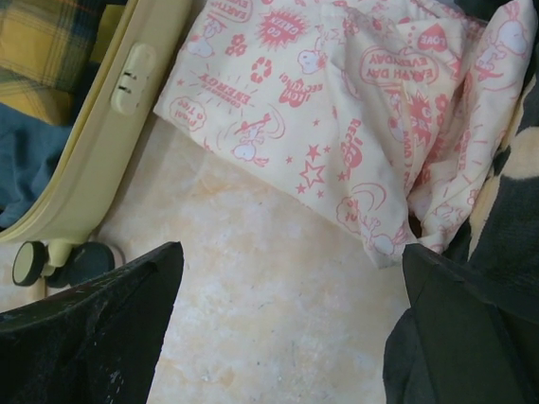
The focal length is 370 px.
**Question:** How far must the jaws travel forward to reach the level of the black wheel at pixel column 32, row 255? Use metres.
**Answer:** 0.137 m.

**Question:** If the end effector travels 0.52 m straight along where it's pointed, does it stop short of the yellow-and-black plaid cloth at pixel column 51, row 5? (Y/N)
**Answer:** N.

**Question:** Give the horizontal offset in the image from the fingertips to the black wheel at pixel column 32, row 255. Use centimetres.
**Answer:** 30.2 cm left.

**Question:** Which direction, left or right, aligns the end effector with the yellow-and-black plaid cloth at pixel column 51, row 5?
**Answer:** Left.

